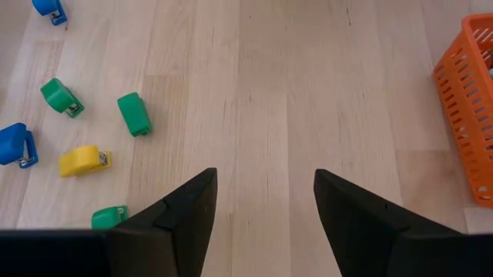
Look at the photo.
Q1. Pulling the blue stapler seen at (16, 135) toward the side edge of the photo it's closest to: left or right?
A1. left

Q2. Because of the blue stapler, which side of the frame is the safe lane, left or right?
A2. right

